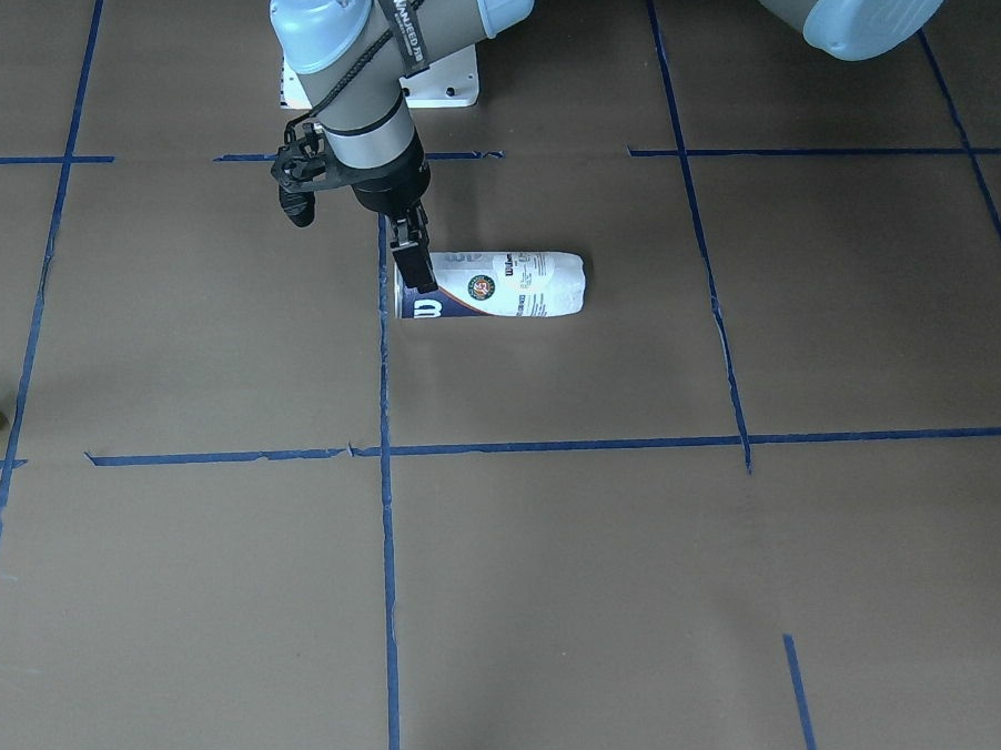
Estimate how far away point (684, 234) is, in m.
0.965
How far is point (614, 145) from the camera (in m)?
1.019
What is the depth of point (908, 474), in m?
0.851
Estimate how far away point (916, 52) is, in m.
1.118
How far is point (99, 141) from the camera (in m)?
0.980
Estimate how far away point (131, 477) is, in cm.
81.1
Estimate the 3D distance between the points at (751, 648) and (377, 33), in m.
0.665
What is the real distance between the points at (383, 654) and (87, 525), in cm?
33.0
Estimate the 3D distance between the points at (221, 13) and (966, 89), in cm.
105.9
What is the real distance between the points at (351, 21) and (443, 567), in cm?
51.6
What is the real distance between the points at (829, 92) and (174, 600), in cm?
106.1
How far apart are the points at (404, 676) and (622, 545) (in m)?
0.260
